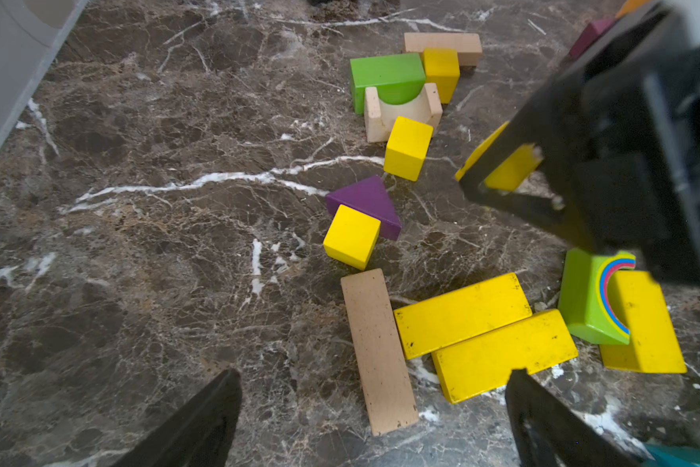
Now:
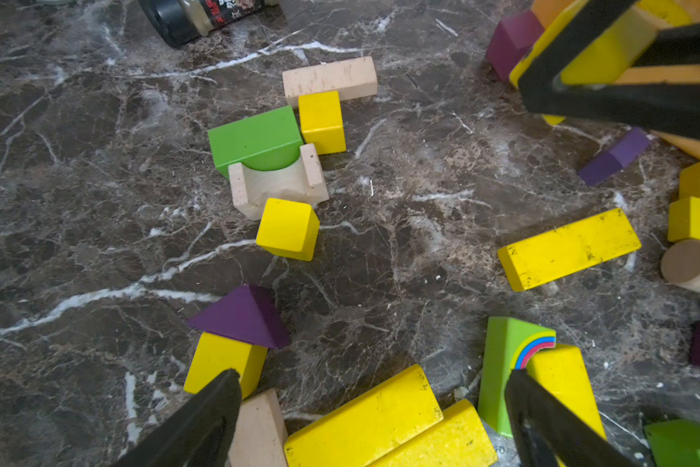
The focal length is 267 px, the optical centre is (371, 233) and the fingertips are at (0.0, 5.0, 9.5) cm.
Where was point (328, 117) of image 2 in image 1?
[448, 67]
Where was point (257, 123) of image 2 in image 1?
[390, 61]
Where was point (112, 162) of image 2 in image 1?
[253, 78]
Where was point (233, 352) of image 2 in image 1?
[365, 224]
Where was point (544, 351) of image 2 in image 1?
[625, 270]
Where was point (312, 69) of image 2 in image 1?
[429, 34]
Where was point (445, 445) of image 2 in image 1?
[533, 334]
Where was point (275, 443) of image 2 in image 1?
[387, 307]
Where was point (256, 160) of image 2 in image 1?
[384, 90]
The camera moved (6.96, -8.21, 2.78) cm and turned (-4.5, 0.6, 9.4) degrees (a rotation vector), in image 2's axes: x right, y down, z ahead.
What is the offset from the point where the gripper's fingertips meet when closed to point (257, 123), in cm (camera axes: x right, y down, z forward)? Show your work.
Same point in image 1: (390, 61)
Lens distortion: small
Corrected for the turn = (390, 61) rotated by (4.5, -0.6, -9.4) degrees = (356, 29)
Shift in x = 356 − 257 = 99 px
Pixels from centre = 356 − 371 = -15 px
Depth = (focal length × move right − pixels from centre × move ahead) ÷ shift = (267 × 6.96 − (-15) × 2.78) ÷ 99 = (1858.32 − (-41.7)) ÷ 99 = 1900.02 ÷ 99 = 19.2 cm
Right of the camera ≈ -8.3 cm
Down from the camera ≈ -7.4 cm
From the fingertips = (right, down, depth) − fingertips = (-8.3, -7.4, 19.2) − (0.0, 5.0, 9.5) = (-8.3, -12.4, 9.7) cm
Between the fingers? no
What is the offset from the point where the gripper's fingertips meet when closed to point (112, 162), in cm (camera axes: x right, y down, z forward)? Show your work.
Same point in image 1: (253, 78)
Lens distortion: small
Corrected for the turn = (253, 78) rotated by (4.5, -0.6, -9.4) degrees = (217, 71)
Shift in x = 217 − 112 = 105 px
Pixels from centre = 217 − 371 = -154 px
Depth = (focal length × move right − pixels from centre × move ahead) ÷ shift = (267 × 6.96 − (-154) × 2.78) ÷ 105 = (1858.32 − (-428.12)) ÷ 105 = 2286.44 ÷ 105 = 21.8 cm
Right of the camera ≈ -21.3 cm
Down from the camera ≈ -5.5 cm
From the fingertips = (right, down, depth) − fingertips = (-21.3, -5.5, 21.8) − (0.0, 5.0, 9.5) = (-21.3, -10.5, 12.3) cm
Between the fingers? no
